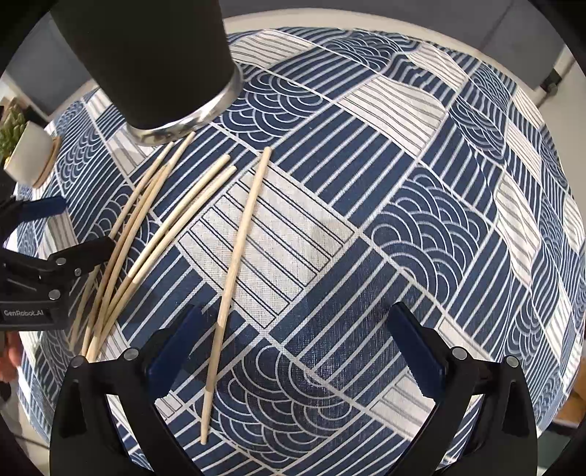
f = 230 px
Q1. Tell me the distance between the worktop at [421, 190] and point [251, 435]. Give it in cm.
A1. around 18.4 cm

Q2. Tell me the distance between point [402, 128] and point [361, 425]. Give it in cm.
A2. around 20.1 cm

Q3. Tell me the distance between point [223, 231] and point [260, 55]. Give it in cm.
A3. around 18.2 cm

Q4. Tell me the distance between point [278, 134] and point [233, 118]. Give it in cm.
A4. around 3.8 cm

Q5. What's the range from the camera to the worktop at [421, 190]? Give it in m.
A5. around 0.126 m

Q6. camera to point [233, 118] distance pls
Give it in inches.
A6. around 5.6 in

